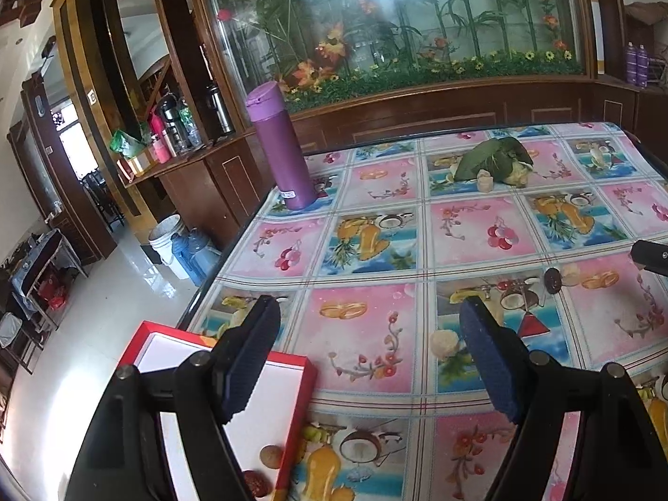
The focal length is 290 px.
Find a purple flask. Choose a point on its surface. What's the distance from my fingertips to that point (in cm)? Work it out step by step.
Where the fingertips would meet: at (369, 297), depth ≈ 13.1 cm
Purple flask: at (267, 110), depth ≈ 40.4 cm
Forward = object depth − fingertip depth = 40.4 − 13.1 = 27.3 cm
Right of the fingertips ≈ -15.8 cm
Down from the fingertips ≈ -20.5 cm
Total distance = √(forward² + right² + down²) = √(27.3² + (-15.8)² + (-20.5)²) = 37.6 cm
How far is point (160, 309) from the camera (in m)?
1.475
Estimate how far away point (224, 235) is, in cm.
157.1
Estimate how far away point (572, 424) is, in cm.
14.3
